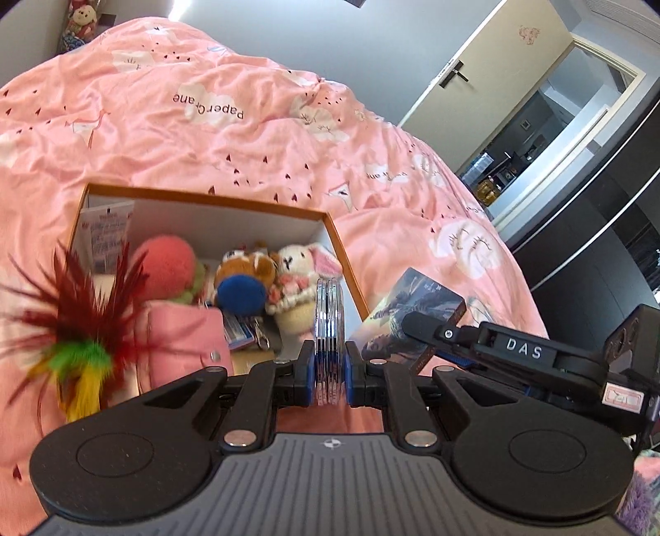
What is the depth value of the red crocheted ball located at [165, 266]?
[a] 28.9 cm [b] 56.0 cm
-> a
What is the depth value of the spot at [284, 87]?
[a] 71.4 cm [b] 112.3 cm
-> a
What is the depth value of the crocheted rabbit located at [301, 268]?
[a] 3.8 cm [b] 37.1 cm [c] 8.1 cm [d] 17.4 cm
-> b
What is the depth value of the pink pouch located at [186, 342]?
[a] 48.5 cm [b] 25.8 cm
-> b
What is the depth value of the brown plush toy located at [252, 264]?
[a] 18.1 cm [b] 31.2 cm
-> b
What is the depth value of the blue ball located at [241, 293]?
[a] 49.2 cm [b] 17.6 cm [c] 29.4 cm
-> c
